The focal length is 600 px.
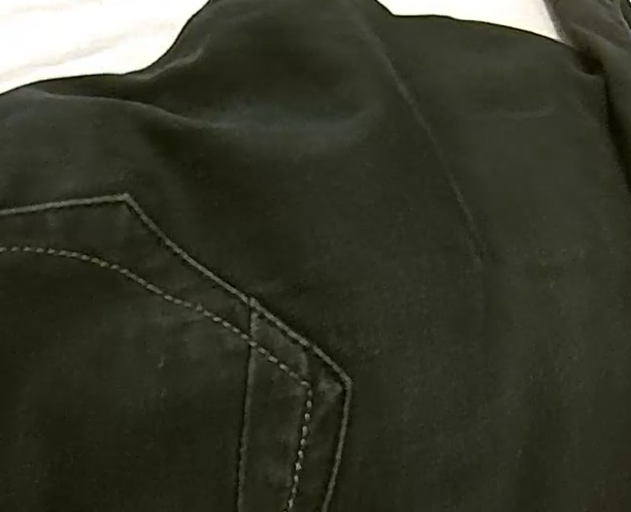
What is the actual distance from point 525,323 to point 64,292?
0.125 metres

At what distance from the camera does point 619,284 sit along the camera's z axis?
193mm

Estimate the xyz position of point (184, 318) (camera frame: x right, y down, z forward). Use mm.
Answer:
(-29, 14, 133)

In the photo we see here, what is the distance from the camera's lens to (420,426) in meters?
0.140

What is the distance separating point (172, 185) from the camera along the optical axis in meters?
0.149

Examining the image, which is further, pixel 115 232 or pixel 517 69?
pixel 517 69

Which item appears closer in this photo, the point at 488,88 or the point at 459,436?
the point at 459,436

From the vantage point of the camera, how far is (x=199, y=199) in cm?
15.0

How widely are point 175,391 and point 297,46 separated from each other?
117mm

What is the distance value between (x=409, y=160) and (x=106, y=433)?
11.3 centimetres

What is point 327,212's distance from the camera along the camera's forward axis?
0.154 meters

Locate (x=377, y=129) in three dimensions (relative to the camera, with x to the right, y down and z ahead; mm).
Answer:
(19, -38, 175)

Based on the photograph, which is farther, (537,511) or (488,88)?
(488,88)

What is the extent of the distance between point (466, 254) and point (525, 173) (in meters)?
0.053

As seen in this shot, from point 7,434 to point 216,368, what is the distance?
4.9 centimetres

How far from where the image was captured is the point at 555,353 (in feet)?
0.549

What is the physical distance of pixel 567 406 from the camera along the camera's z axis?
162 mm

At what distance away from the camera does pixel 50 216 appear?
0.132 metres

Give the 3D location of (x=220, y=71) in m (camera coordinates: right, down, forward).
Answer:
(-0.026, -0.057, 0.177)

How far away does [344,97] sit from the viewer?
0.179 metres

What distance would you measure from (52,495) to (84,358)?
31 mm
